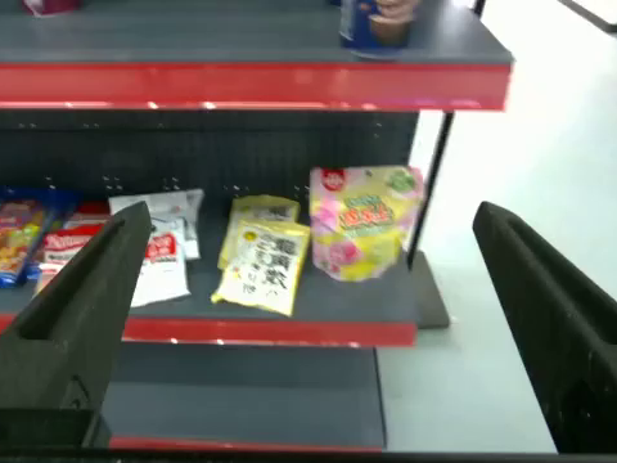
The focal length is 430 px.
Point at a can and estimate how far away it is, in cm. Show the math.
Location: (377, 19)
Opposite edges: (341, 29), (410, 29)
Size in pixels = 410 - 341 = 69 px
Real size ~ 6.1 cm
Distance = focal length * real size / size in pixels = 430 * 6.1 / 69 = 38.0 cm
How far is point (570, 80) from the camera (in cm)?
222.9
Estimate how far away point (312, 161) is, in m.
0.827
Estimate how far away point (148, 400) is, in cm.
101.8
